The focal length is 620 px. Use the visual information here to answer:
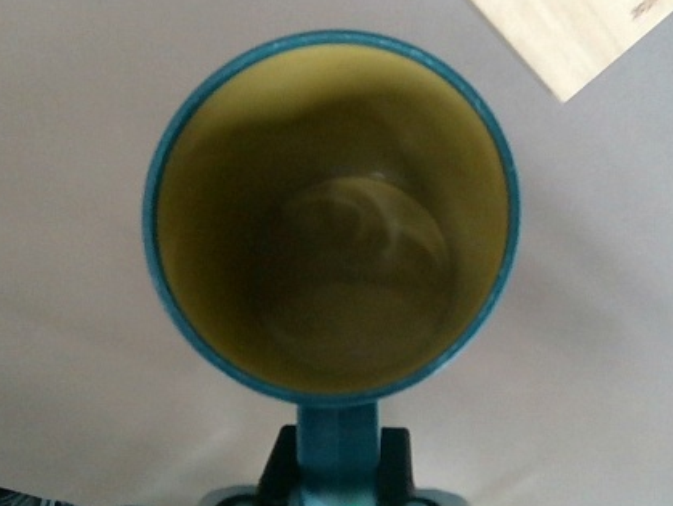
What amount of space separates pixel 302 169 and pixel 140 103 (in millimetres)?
387

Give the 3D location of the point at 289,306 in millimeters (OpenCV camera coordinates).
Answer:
(-12, 14, 171)

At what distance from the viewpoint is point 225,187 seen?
147 millimetres

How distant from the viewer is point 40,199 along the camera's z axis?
55.5cm

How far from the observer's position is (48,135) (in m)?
0.517

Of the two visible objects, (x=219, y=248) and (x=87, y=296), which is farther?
(x=87, y=296)

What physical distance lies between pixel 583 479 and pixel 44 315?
847mm

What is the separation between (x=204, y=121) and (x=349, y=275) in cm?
6.4

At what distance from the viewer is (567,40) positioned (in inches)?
19.68

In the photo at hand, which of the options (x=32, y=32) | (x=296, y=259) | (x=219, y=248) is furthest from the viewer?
(x=32, y=32)

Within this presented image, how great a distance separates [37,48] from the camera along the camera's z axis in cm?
47.3

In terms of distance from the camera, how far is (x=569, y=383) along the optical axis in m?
0.824

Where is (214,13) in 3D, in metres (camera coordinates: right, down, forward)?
(-0.090, -0.178, 0.469)

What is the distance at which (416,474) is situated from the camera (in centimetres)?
92.1

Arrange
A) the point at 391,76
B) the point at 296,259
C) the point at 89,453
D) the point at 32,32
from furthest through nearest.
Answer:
the point at 89,453 > the point at 32,32 > the point at 296,259 > the point at 391,76

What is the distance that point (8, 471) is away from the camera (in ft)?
2.618

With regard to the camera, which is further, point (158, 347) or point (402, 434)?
point (158, 347)

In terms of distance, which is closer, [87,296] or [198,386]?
[87,296]

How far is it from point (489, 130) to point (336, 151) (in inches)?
1.99

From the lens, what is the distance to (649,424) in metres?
0.919

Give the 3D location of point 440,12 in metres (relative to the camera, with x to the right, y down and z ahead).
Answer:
(0.082, -0.190, 0.483)

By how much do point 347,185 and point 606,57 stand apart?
43.6 centimetres

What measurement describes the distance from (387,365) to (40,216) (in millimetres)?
500
